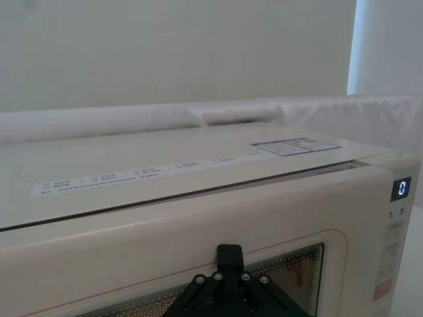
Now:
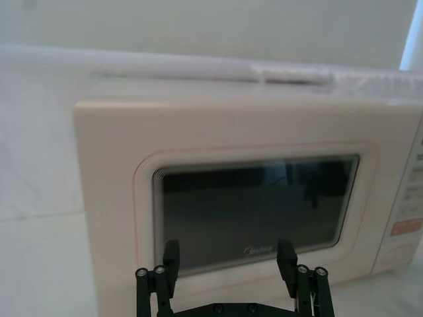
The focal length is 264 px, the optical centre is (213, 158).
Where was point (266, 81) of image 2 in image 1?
[208, 125]
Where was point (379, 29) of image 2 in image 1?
[322, 54]
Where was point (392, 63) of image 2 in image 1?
[339, 84]
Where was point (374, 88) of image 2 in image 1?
[325, 116]
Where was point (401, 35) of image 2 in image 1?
[344, 58]
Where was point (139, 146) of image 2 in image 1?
out of view
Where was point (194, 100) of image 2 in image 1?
[53, 232]
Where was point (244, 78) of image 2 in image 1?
[182, 125]
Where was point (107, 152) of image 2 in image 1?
out of view
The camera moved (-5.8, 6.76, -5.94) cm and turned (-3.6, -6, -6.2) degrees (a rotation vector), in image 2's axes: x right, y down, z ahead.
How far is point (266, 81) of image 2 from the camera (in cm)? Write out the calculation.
Same point in image 1: (208, 125)
Lens distortion: small
With the camera's turn undone = (208, 125) rotated by (3.6, 6, 6.2) degrees = (240, 109)
Disparity in y = 109 − 81 = 28 px
Pixels from centre = 109 − 158 = -49 px
Depth = (focal length × move down − pixels from centre × move ahead) ÷ disparity = (264 × 6.76 − (-49) × (-5.94)) ÷ 28 = (1784.64 − 291.06) ÷ 28 = 1493.58 ÷ 28 = 53.3 cm
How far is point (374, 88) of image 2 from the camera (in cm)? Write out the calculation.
Same point in image 1: (325, 116)
Lens distortion: small
With the camera's turn undone = (325, 116) rotated by (3.6, 6, 6.2) degrees = (366, 111)
Disparity in y = 111 − 88 = 23 px
Pixels from centre = 111 − 158 = -47 px
Depth = (focal length × move down − pixels from centre × move ahead) ÷ disparity = (264 × 6.76 − (-47) × (-5.94)) ÷ 23 = (1784.64 − 279.18) ÷ 23 = 1505.46 ÷ 23 = 65.5 cm
